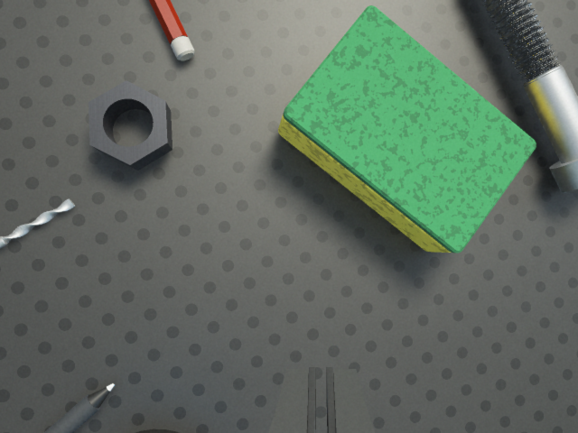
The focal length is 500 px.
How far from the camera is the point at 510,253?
0.817 ft

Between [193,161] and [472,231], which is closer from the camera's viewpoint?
[472,231]

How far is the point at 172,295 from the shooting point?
0.762 feet

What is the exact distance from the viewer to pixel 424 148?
8.26 inches

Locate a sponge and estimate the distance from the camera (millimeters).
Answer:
(405, 134), 209 millimeters

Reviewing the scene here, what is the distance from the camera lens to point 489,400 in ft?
0.800

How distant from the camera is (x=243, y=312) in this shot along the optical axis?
23.5cm

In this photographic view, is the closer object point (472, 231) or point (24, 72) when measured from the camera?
point (472, 231)

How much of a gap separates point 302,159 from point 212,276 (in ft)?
0.232

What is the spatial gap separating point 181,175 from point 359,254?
93 millimetres

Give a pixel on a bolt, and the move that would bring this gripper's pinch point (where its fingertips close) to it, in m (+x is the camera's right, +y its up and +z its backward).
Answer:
(554, 101), offset (0.119, 0.094, -0.116)

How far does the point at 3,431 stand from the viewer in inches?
8.75

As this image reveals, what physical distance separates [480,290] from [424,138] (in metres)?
0.089

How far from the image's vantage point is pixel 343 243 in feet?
0.791

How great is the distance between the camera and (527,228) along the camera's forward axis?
25.1 cm

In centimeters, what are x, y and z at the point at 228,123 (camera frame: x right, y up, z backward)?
(-2.9, 4.5, -23.9)

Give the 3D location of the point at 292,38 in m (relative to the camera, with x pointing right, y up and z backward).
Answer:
(0.002, 0.088, -0.244)

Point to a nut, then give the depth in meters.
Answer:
(121,104), 0.224 meters

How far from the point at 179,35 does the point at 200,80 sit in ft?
0.071
